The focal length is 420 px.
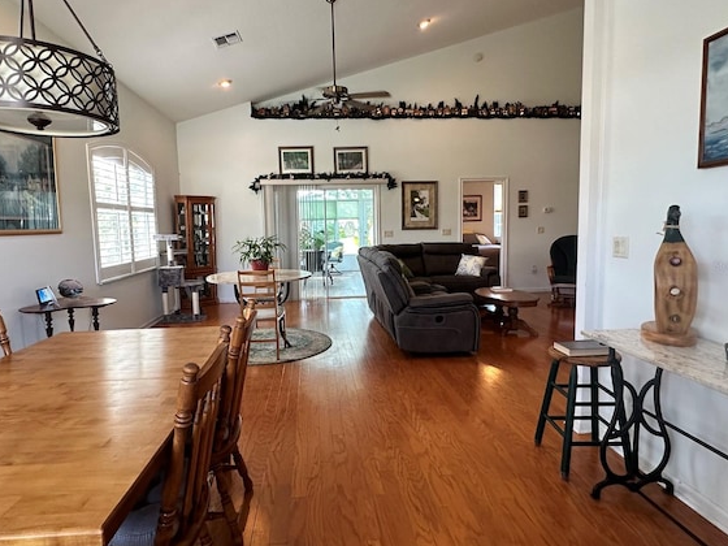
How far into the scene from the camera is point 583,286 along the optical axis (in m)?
2.54

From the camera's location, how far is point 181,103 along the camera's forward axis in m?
5.88

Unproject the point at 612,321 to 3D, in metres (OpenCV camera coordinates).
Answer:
(1.38, 0.27, 2.40)

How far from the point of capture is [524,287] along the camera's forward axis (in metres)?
7.68

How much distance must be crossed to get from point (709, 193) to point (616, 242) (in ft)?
1.77

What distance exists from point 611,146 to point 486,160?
5.22 meters

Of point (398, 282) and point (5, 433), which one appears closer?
point (5, 433)

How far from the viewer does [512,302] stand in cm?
477

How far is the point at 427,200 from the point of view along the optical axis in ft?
23.9

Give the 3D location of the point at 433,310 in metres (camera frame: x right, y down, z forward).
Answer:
(0.65, 0.35, 4.02)

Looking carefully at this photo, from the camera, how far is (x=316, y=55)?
5549 millimetres

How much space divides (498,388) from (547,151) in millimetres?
5496

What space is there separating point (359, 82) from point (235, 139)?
7.45ft

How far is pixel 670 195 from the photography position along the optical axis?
202 cm

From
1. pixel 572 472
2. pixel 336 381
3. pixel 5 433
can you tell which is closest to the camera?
pixel 5 433

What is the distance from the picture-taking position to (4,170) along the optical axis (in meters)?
2.92

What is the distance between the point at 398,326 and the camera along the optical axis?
4066mm

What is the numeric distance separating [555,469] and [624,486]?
301mm

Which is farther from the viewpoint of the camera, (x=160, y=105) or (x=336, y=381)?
(x=160, y=105)

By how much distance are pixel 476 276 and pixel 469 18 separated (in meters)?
3.65

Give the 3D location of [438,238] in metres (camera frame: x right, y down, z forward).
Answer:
(1.29, -0.60, 7.38)

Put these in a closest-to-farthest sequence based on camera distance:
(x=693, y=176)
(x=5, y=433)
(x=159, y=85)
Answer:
1. (x=5, y=433)
2. (x=693, y=176)
3. (x=159, y=85)
